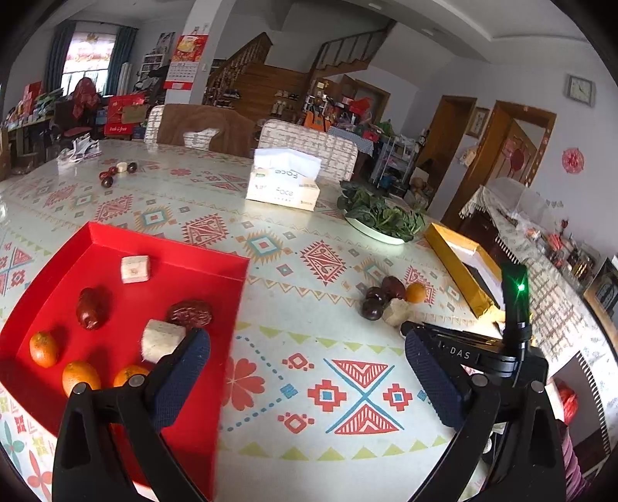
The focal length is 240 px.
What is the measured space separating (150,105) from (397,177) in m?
3.823

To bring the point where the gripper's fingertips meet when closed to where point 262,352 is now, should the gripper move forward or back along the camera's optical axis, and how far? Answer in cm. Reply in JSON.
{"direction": "forward", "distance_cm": 7.7}

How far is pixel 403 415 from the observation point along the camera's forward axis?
0.613 ft

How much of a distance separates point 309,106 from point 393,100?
101.81 inches

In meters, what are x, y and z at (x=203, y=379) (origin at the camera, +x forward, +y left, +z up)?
(0.165, 0.086, -0.098)

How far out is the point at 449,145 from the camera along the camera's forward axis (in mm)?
2755

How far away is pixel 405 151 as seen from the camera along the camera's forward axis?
11.359 ft

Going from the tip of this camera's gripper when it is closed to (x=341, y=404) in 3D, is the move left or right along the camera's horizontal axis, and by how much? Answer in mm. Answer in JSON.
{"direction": "right", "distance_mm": 30}

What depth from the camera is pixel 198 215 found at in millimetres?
351

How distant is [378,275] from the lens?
1.217 ft

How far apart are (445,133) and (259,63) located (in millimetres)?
3556

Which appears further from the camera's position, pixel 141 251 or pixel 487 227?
pixel 487 227

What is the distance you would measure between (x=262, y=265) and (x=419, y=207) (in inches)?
130.27

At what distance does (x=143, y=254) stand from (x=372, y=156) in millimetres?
4217

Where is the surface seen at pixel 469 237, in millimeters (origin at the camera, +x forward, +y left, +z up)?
(1578, -1291, 184)

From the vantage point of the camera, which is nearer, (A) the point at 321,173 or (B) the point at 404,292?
(B) the point at 404,292

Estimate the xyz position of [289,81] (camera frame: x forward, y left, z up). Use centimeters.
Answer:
(328.4, 33.8, 313.2)

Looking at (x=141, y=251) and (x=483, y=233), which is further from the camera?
(x=483, y=233)

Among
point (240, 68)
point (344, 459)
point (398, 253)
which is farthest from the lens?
point (240, 68)

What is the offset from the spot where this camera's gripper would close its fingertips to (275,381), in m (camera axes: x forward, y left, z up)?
(0.057, 0.029, -0.072)

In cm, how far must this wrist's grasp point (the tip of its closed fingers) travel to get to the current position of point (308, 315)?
13.5

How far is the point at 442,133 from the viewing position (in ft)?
9.787

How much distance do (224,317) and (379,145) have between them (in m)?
4.247

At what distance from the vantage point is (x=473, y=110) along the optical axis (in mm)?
2108

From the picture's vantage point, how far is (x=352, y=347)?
0.797 ft

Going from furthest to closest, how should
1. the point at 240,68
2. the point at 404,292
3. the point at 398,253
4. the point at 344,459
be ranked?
the point at 240,68, the point at 398,253, the point at 404,292, the point at 344,459

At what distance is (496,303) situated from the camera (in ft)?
1.346
